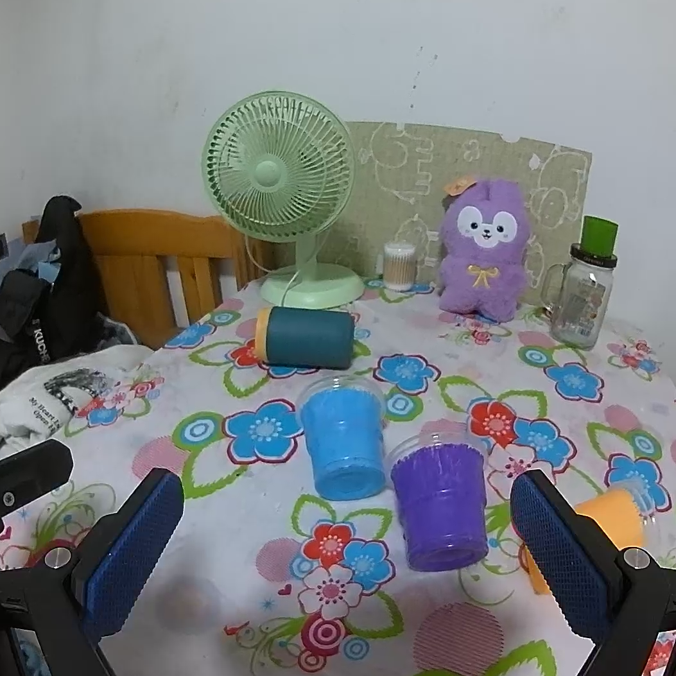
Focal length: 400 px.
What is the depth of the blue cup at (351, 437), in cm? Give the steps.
Actual span ~ 5.9 cm
Opposite edges: (305, 438), (382, 437)
Span in the image = sqrt((382 - 305)**2 + (438 - 437)**2) = 77 px
Distance = focal length * actual span / span in the image = 400 * 5.9 / 77 = 30.6 cm
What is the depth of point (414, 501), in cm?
23.8
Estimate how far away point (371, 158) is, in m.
0.616
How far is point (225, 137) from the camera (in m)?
0.458
